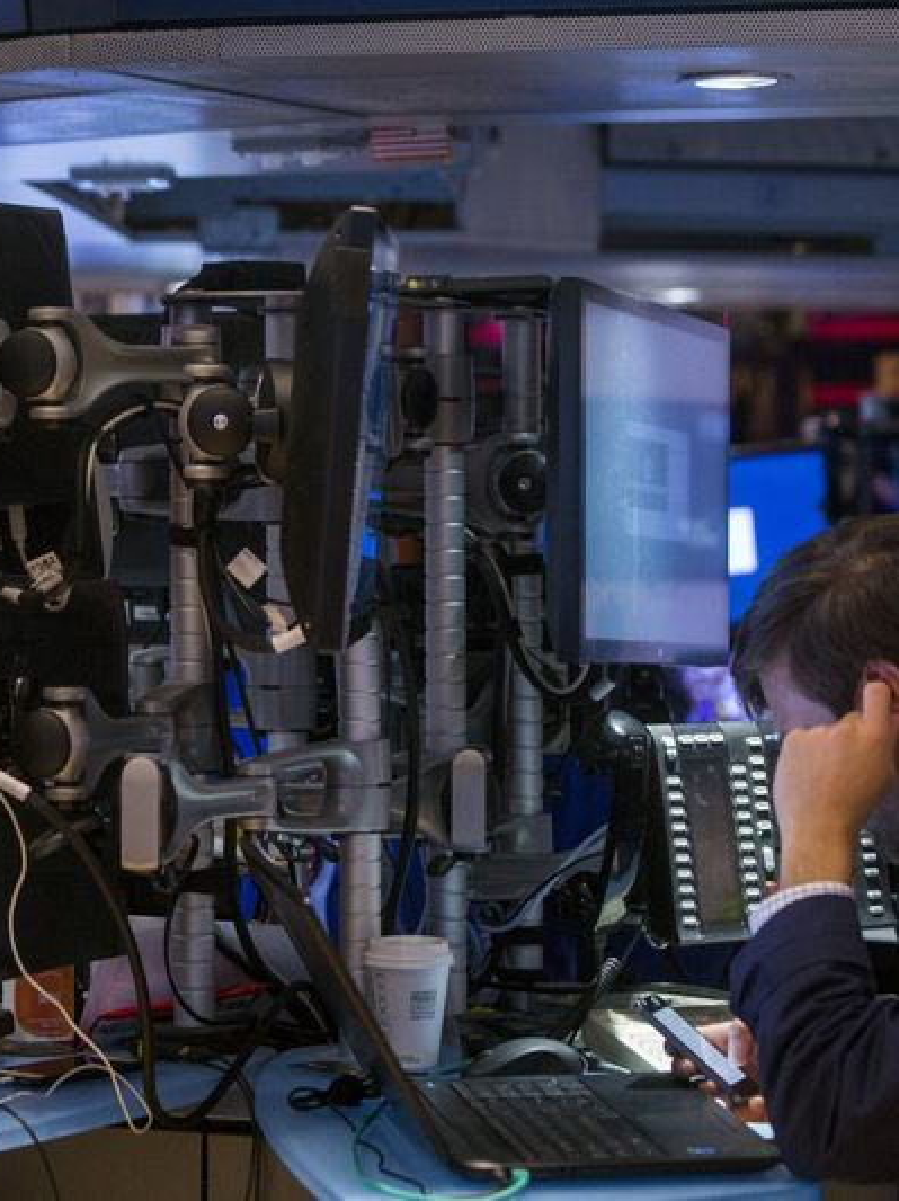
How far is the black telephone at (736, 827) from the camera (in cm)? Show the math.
Opposite edges: (641, 895), (895, 895)
True size across the view ~ 31.1 cm
Size in pixels = 895 - 641 = 254 px
Focal length ~ 2350 px
Distance = focal length * true size / size in pixels = 2350 * 31.1 / 254 = 287.7 cm
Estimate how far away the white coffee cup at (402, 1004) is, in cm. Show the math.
Opposite edges: (409, 934), (405, 1069)
True size across the view ~ 14.5 cm
Size in pixels = sqrt((409 - 405)**2 + (1069 - 934)**2) = 135 px
Distance = focal length * true size / size in pixels = 2350 * 14.5 / 135 = 252.4 cm
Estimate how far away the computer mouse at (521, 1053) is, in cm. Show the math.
Opposite edges: (469, 1065), (587, 1060)
True size across the view ~ 12.6 cm
Size in pixels = sqrt((587 - 469)**2 + (1065 - 1060)**2) = 118 px
Distance = focal length * true size / size in pixels = 2350 * 12.6 / 118 = 250.9 cm
